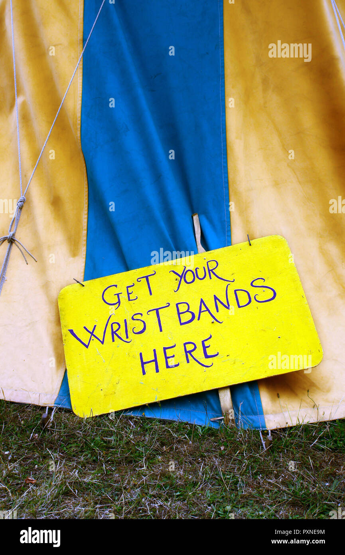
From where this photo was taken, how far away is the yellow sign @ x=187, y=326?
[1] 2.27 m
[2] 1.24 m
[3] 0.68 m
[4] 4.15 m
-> 2
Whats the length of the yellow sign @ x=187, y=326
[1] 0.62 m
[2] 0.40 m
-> 1
